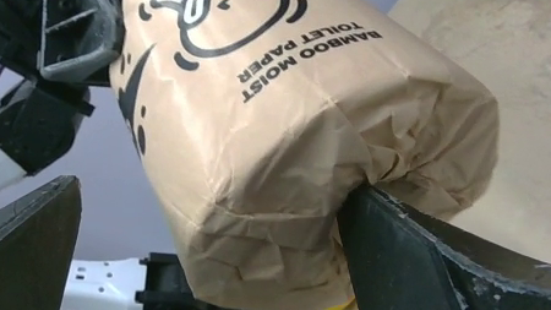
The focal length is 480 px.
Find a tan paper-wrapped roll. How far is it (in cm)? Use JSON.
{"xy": [269, 91], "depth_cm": 11.8}
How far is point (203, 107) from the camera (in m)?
0.128
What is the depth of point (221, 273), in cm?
13.0
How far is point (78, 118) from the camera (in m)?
0.374
